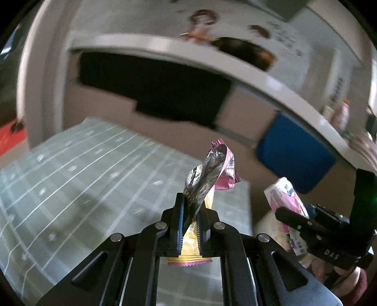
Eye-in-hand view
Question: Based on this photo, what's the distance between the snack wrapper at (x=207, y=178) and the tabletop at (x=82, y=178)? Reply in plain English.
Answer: The estimated distance from the tabletop at (x=82, y=178) to the snack wrapper at (x=207, y=178) is 10.7 inches.

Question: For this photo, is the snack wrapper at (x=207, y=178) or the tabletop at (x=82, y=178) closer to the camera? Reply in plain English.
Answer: Between the snack wrapper at (x=207, y=178) and the tabletop at (x=82, y=178), the one closer to the camera is the snack wrapper.

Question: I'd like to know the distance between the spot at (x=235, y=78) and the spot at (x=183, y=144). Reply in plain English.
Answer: The distance of the spot at (x=235, y=78) from the spot at (x=183, y=144) is about 10.6 inches.

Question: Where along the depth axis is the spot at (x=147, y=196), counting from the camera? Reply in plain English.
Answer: The camera is separated from the spot at (x=147, y=196) by 11.2 inches.

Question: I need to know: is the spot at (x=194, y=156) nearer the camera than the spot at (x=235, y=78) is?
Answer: No.

